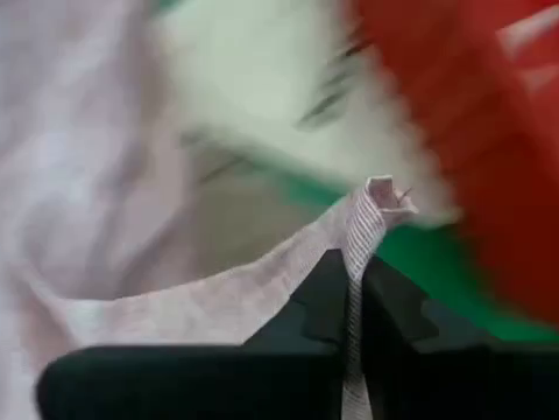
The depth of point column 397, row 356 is 0.065 metres.
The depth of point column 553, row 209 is 0.239 metres.
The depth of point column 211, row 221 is 0.364 metres.
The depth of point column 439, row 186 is 0.380 metres.
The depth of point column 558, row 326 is 0.296 metres.
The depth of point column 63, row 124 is 0.364 metres.
